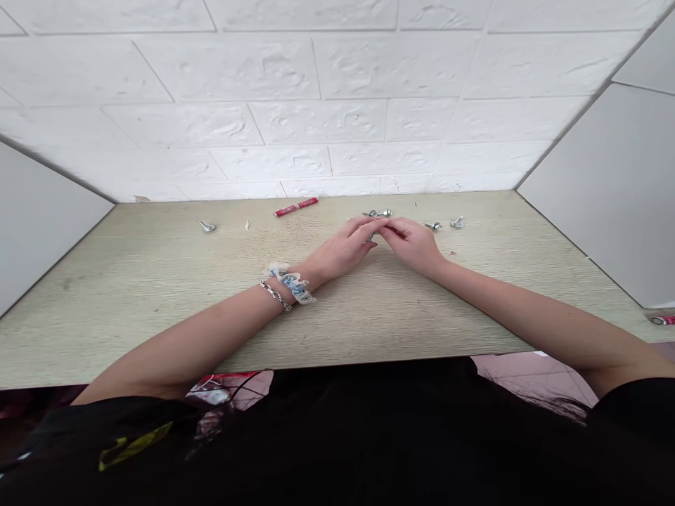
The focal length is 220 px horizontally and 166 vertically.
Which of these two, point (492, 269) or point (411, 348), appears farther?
point (492, 269)

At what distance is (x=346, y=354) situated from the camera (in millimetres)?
258

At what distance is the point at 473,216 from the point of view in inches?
16.31

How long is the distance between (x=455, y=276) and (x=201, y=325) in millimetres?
294

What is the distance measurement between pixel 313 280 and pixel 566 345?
288 millimetres

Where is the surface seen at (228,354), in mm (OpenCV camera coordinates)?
(-117, 146, 257)

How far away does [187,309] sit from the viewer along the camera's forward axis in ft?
1.079

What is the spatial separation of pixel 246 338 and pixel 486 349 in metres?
0.280

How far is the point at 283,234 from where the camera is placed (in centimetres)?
41.6

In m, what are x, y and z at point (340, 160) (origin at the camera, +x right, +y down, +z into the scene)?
(0.008, -0.222, 0.414)

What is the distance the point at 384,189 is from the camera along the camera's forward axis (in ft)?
1.574

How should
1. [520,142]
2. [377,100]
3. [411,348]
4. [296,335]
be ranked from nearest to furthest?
[411,348] < [296,335] < [377,100] < [520,142]

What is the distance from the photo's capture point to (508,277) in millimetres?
313

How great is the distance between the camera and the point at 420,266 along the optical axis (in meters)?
0.285

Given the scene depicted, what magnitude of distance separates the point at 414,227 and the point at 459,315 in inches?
6.46

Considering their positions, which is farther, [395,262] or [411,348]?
[395,262]

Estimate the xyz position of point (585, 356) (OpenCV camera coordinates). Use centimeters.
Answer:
(24.2, 13.3, 19.0)

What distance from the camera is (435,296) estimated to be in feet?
0.974

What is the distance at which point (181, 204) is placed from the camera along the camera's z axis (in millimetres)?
517

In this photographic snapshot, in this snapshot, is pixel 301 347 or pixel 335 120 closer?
pixel 301 347

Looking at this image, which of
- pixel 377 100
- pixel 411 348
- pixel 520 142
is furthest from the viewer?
pixel 520 142

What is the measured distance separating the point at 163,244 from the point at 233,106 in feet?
1.029

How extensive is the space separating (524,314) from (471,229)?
0.225 metres
